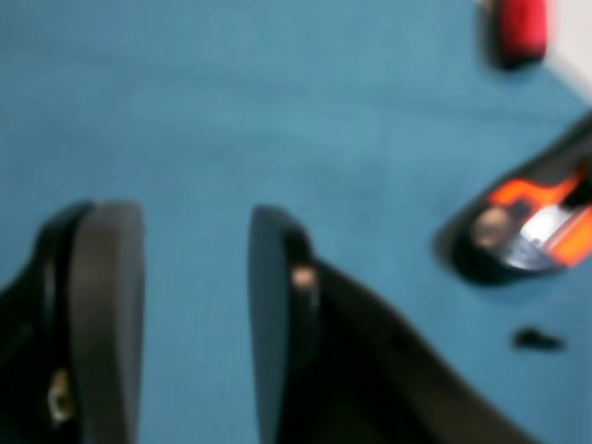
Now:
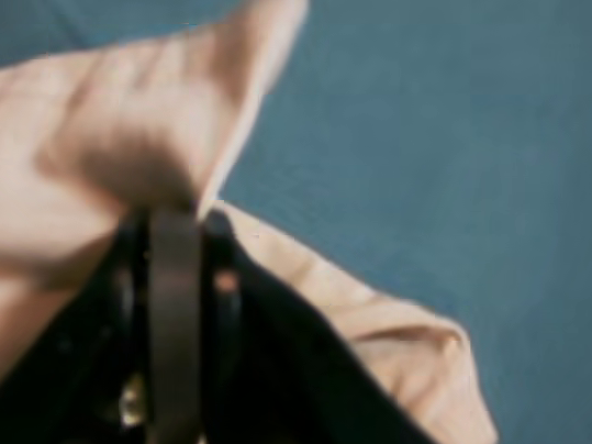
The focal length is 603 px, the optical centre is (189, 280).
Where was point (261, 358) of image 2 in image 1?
on the gripper
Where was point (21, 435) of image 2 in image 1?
on the gripper
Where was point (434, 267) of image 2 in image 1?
out of view
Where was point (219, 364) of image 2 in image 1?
on the gripper
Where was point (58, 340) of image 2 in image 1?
on the gripper
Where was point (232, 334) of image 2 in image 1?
on the gripper
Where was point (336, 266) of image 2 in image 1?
out of view
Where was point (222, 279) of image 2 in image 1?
on the gripper
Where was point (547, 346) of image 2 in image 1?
out of view
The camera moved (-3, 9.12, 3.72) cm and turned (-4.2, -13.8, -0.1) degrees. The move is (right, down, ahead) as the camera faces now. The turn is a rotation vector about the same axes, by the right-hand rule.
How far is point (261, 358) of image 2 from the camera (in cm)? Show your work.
In image 1: it moves with the camera, so can't triangulate
Estimated depth ≈ 8.8 cm
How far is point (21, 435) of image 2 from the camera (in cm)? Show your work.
In image 1: it moves with the camera, so can't triangulate
Estimated depth ≈ 6.7 cm
